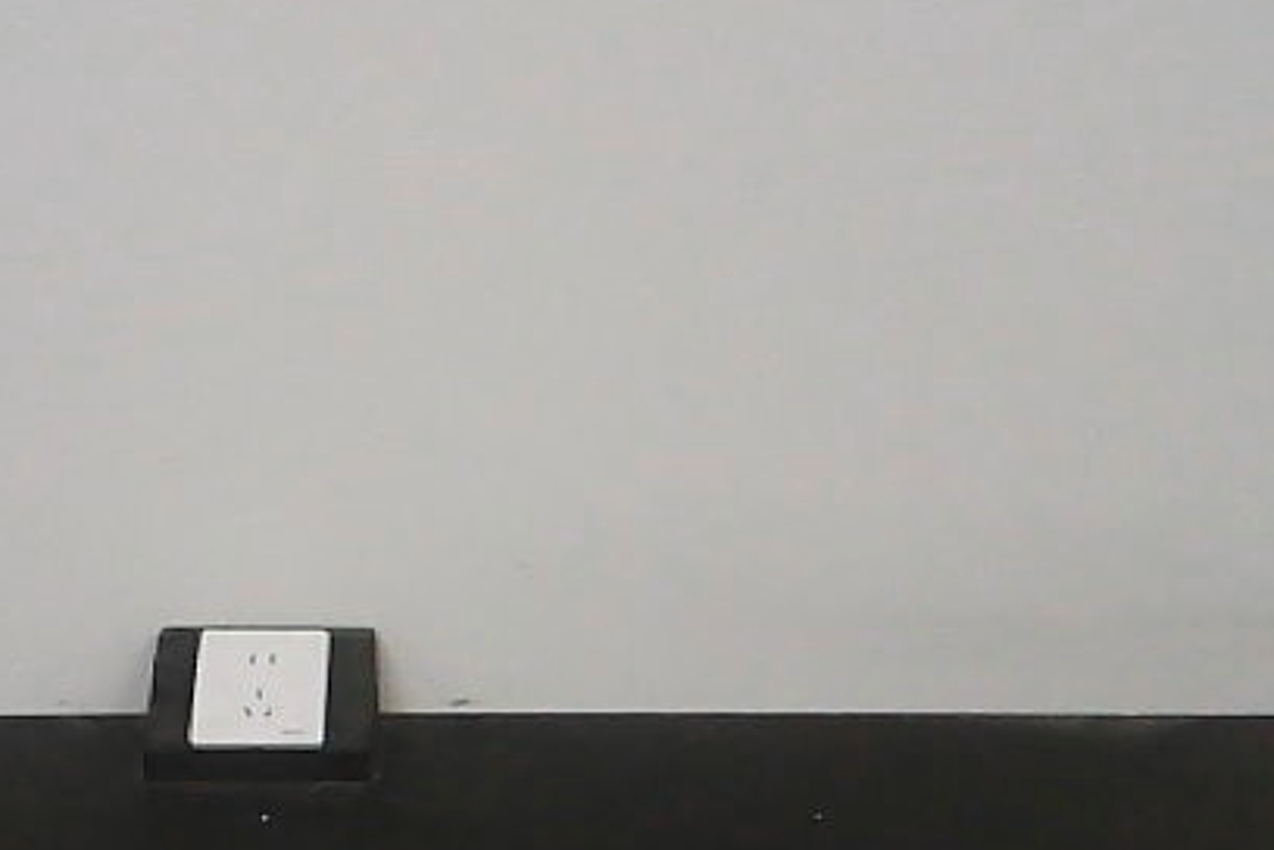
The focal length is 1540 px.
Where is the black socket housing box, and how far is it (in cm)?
(351, 754), 99.0 cm
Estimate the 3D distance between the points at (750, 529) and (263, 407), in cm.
32.9
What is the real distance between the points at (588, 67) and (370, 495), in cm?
29.8
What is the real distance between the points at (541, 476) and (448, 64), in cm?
26.2
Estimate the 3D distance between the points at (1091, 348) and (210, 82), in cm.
57.0
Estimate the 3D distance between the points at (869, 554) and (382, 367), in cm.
34.6
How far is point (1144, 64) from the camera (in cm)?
90.0
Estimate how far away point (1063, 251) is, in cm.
95.4
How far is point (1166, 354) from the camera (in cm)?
98.2
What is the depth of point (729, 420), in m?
0.986
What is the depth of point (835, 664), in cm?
105.9
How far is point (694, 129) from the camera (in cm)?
91.8
